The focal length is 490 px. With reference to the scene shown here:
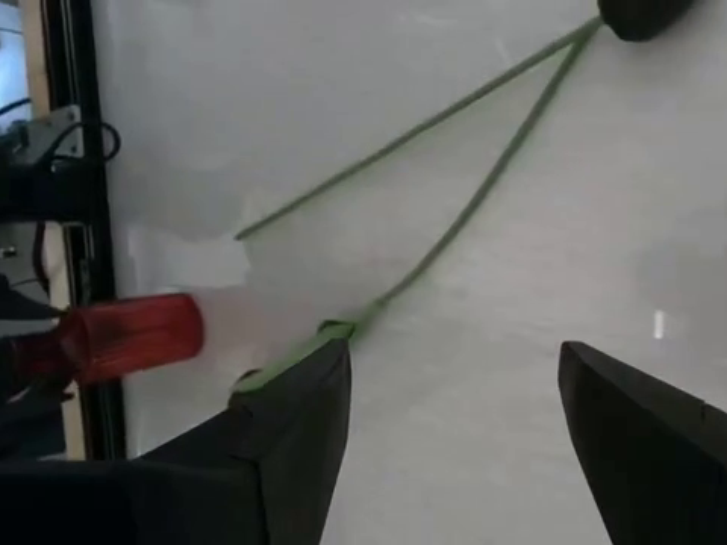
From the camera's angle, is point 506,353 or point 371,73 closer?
point 506,353

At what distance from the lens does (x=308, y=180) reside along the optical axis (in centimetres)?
33.5

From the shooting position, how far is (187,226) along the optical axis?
0.440 meters

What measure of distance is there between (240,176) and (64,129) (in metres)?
0.243

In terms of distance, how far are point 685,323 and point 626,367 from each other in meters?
0.139

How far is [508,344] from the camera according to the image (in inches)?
9.84

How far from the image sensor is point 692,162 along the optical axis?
18.7 cm

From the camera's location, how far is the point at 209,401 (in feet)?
1.463

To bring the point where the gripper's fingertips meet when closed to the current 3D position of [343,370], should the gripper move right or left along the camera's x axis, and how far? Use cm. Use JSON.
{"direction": "left", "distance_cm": 2.5}

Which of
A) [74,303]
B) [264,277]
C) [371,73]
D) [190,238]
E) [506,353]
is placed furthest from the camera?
[74,303]

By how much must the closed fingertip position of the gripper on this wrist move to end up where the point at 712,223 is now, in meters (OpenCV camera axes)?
(0.119, -0.039, 0.077)

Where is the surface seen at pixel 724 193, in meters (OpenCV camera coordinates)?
(0.143, -0.032, 0.181)

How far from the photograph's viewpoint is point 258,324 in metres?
0.388

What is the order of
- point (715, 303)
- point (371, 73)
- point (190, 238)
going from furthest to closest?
point (190, 238), point (371, 73), point (715, 303)

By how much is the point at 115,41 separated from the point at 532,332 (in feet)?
1.538

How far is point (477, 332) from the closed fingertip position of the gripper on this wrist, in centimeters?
16.0

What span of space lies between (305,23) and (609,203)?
0.225m

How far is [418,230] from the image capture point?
0.918 ft

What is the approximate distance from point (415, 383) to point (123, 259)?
365mm

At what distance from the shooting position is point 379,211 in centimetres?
29.8

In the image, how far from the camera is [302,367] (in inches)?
3.55

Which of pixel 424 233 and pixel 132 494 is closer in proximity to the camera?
pixel 132 494

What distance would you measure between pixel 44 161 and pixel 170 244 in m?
0.161

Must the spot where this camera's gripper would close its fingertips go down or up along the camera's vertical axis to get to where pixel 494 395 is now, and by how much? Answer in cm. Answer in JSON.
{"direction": "down", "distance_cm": 4.7}

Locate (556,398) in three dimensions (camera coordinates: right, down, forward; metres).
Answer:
(0.096, 0.063, 0.236)

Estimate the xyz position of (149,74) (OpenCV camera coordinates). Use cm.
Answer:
(-18.7, -17.4, 45.4)

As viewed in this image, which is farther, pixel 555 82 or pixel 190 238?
pixel 190 238
